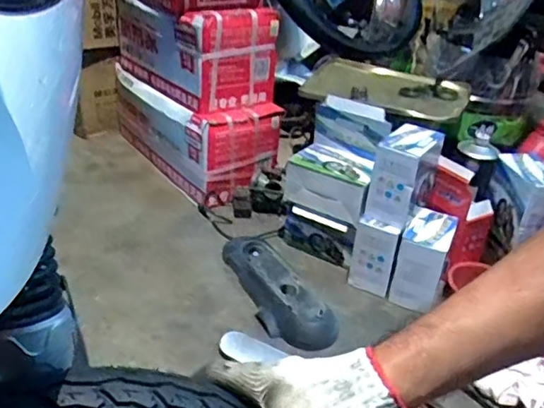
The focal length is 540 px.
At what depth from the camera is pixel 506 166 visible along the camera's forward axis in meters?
1.049

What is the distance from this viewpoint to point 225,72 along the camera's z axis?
119.2 cm

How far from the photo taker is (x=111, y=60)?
150.7cm

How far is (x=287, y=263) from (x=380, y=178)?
24.0 cm

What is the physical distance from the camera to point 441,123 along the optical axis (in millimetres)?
1026

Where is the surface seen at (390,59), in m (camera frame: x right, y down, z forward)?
(0.340, -0.415, 1.562)

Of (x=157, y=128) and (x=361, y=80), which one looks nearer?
(x=361, y=80)

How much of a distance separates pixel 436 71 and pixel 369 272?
64.0 centimetres

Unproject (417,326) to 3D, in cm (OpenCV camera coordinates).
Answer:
(9.1, 7.7, 34.1)

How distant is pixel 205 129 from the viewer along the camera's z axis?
3.780ft

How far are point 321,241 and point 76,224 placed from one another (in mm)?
512

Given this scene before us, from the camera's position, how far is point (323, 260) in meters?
1.119

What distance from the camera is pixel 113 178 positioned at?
139.9 centimetres

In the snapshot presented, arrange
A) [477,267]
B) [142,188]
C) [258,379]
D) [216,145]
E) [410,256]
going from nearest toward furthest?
[258,379]
[410,256]
[477,267]
[216,145]
[142,188]

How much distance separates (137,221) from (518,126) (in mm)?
915

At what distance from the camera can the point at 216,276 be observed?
102.8 centimetres

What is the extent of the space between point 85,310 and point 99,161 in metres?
0.636

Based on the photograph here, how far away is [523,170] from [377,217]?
11.51 inches

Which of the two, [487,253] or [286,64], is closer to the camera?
[487,253]

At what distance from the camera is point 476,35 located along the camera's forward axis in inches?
50.77

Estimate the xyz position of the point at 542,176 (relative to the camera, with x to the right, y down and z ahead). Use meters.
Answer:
(0.490, -0.049, 0.983)

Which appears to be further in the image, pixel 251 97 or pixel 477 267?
pixel 251 97

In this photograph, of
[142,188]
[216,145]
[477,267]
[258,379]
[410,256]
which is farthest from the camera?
[142,188]
